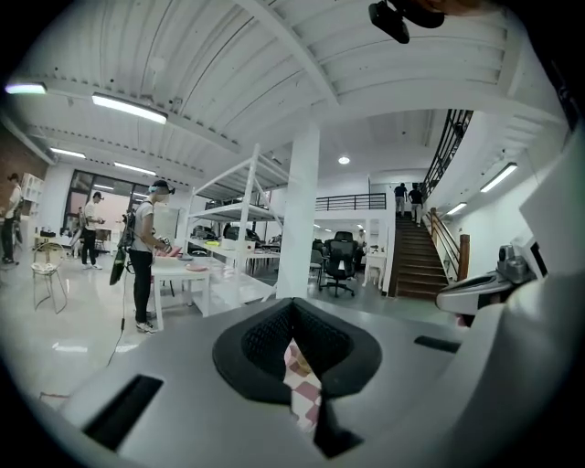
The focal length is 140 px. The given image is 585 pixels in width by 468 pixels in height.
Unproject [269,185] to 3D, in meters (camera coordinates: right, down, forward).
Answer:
(-0.263, -0.592, 1.674)

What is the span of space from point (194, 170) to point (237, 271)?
378.4 centimetres

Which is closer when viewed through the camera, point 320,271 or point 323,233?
point 320,271

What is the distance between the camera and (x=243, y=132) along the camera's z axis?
1.975 metres

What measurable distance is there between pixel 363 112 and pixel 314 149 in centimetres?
68.4

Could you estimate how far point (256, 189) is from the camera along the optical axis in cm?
184.0

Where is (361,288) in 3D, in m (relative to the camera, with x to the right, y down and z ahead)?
(1.552, 1.230, 2.680)

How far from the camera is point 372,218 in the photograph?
568.7 centimetres

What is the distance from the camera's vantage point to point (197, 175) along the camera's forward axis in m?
3.337

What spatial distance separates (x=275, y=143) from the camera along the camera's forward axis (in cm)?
187.9

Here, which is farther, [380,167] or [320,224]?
[320,224]

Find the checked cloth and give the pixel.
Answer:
[303,388]

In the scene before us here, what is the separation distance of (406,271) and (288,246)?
2943 millimetres

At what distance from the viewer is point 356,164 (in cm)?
566.8

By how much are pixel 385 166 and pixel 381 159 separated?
0.360 m

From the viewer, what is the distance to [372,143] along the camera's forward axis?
4.455 meters

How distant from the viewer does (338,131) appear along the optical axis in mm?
3986
